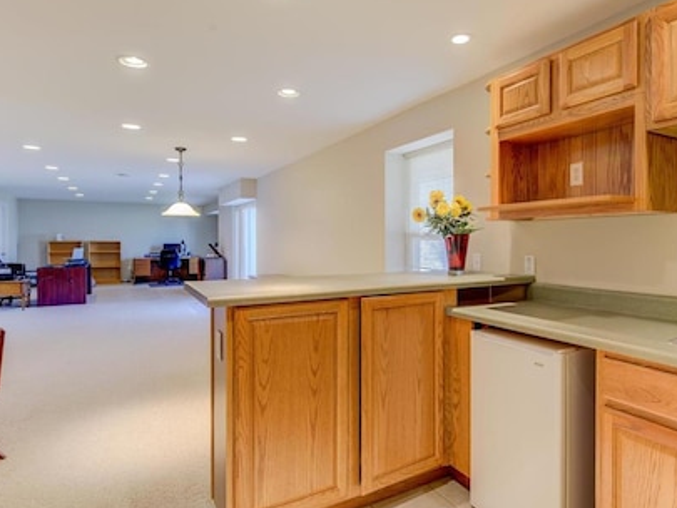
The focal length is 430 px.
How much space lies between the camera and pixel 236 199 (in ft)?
27.5

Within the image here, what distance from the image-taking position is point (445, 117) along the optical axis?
324cm

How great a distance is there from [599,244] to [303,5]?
1962 millimetres

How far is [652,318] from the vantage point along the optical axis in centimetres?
196

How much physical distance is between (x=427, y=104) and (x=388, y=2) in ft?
4.85

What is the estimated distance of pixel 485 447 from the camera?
201 centimetres

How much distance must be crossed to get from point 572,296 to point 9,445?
11.9 ft

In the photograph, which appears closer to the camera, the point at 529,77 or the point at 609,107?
the point at 609,107

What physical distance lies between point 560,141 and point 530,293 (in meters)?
0.92

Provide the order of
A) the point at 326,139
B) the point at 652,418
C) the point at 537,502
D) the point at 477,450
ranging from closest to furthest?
the point at 652,418 → the point at 537,502 → the point at 477,450 → the point at 326,139

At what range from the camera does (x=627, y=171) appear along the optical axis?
2051 mm

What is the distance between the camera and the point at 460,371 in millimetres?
2248

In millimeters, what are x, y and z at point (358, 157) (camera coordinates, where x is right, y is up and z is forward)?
(225, 1011, 4495)

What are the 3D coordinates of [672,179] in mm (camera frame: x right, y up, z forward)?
(1521, 338, 1850)

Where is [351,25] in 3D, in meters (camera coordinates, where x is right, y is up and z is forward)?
(0.08, 1.21, 2.27)

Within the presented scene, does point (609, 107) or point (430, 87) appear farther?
point (430, 87)

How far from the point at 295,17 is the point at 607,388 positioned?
2205 millimetres

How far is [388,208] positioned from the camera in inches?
157

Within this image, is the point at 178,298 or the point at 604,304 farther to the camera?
the point at 178,298

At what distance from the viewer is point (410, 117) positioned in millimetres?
3641

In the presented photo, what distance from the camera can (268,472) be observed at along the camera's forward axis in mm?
1864

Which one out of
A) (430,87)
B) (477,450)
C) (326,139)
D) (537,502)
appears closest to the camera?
(537,502)

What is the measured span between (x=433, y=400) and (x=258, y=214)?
599cm
